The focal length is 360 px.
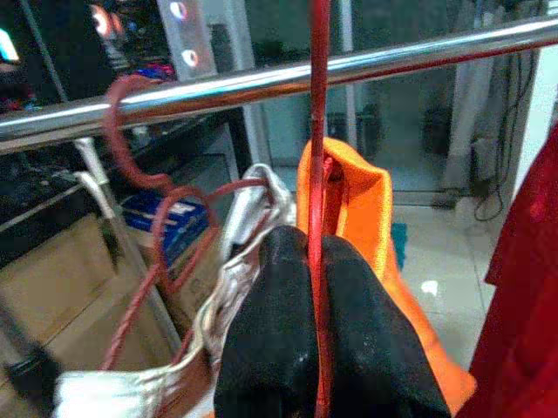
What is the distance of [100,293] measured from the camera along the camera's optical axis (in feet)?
2.782

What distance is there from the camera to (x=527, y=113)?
98.9 cm

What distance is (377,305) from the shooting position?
0.068 metres

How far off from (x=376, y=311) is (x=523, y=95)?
1.189 metres

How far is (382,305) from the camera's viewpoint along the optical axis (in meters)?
0.068

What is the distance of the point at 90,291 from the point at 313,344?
0.917 metres

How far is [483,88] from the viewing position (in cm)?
117.1

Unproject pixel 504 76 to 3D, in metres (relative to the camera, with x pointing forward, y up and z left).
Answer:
(1.071, 0.400, -0.673)

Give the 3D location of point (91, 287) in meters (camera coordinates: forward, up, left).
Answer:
(0.839, -0.189, 0.452)

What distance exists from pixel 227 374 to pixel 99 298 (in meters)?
0.904

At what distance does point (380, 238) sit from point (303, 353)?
0.073 m

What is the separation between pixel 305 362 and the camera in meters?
0.059

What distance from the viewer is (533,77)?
3.101ft

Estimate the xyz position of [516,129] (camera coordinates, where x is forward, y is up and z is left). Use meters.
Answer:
(1.048, 0.234, -0.695)

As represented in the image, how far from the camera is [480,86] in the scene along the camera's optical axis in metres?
1.184

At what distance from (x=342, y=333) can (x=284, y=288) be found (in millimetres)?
14

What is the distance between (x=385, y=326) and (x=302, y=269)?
0.069 ft

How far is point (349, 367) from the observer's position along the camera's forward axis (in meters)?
0.059
